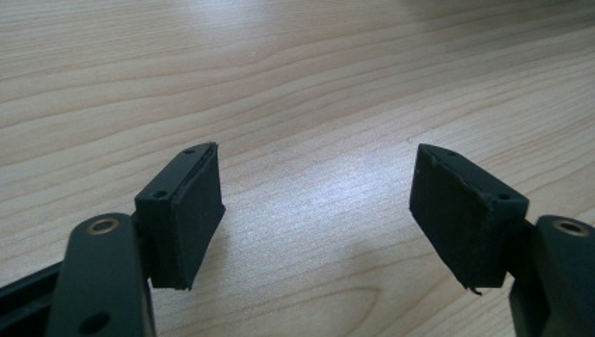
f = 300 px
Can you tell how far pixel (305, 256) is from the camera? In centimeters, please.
11.5
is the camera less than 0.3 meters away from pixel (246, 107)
Yes
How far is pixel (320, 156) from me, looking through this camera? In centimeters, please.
13.7
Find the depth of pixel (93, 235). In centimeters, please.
6.6
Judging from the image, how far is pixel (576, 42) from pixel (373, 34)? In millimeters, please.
149
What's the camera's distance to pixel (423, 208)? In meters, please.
0.095
